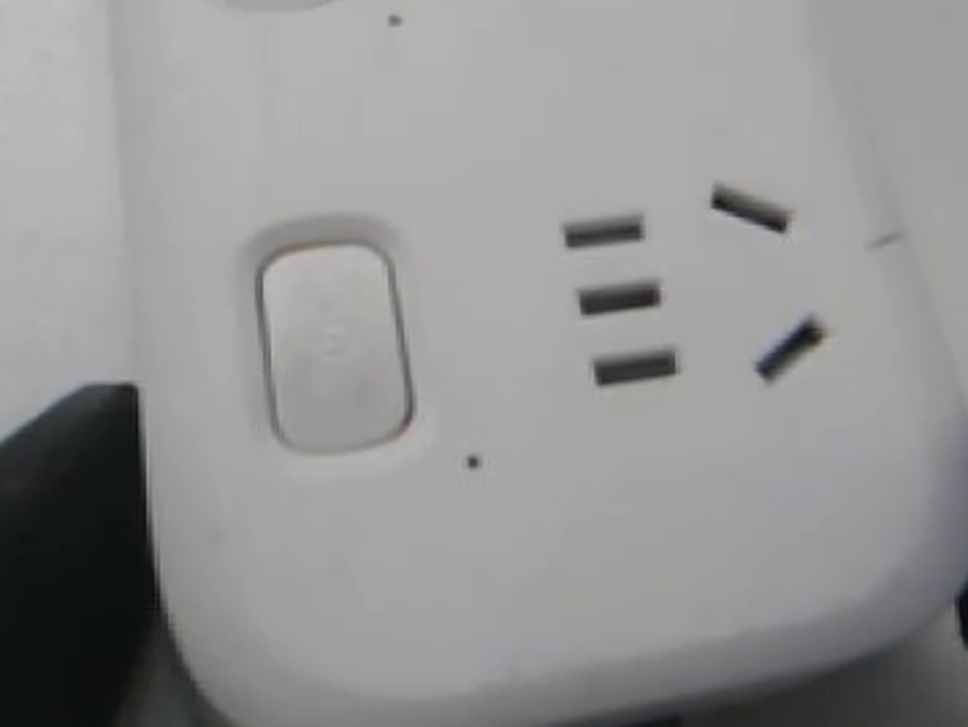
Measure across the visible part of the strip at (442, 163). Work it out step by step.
Physical span ~ 6.8 cm
Edges: (126, 191), (864, 126)
Span in the image = sqrt((864 - 126)**2 + (191 - 126)**2) = 741 px
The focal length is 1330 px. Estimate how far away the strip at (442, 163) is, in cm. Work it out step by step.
Depth = focal length * physical span / span in the image = 1330 * 6.8 / 741 = 12.2 cm
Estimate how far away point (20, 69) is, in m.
0.151
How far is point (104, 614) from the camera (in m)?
0.109
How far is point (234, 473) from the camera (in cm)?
10.5
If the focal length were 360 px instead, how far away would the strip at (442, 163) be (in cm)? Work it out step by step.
Depth = focal length * physical span / span in the image = 360 * 6.8 / 741 = 3.3 cm
